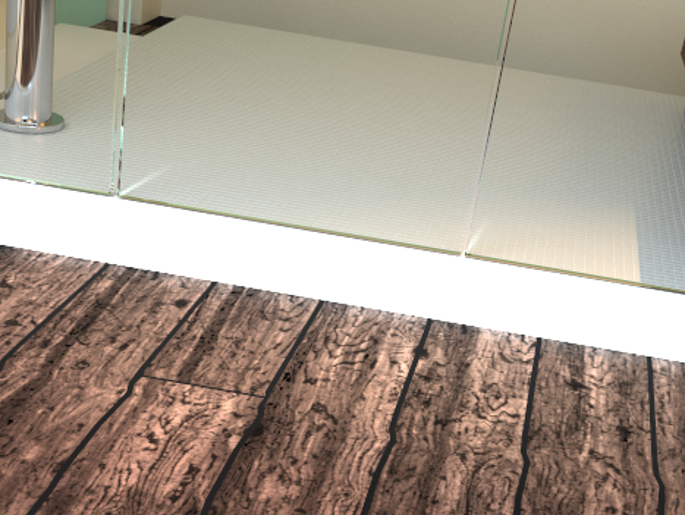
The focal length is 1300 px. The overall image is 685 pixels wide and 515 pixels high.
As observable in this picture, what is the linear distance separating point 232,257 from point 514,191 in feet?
1.82

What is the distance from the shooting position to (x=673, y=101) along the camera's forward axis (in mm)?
2277

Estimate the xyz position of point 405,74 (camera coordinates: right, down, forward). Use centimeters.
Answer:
(11, -33, 235)

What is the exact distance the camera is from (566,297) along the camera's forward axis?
7.96 ft

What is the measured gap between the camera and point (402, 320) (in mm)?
2471

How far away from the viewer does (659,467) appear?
6.67 feet

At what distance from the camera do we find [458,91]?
234 centimetres

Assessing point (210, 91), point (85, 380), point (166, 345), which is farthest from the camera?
point (210, 91)

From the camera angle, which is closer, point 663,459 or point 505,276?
point 663,459

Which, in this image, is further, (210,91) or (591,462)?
(210,91)

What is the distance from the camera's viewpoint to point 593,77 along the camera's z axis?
229cm

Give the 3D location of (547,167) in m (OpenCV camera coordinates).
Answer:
(0.38, -0.16, 2.36)

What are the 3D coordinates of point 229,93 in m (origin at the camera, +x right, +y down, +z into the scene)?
(-0.20, -0.30, 2.42)

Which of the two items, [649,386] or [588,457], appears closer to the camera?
[588,457]

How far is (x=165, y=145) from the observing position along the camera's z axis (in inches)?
97.9

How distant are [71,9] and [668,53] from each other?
3.52 feet

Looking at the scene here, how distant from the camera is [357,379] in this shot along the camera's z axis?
2.21 metres

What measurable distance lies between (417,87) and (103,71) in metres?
0.58

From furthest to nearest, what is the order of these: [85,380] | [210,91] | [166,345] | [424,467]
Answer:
[210,91], [166,345], [85,380], [424,467]

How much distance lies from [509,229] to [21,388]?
0.93m

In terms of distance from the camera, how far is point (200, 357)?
2.22 m

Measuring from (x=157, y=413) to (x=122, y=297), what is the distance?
45 cm

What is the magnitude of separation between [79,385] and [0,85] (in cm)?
71
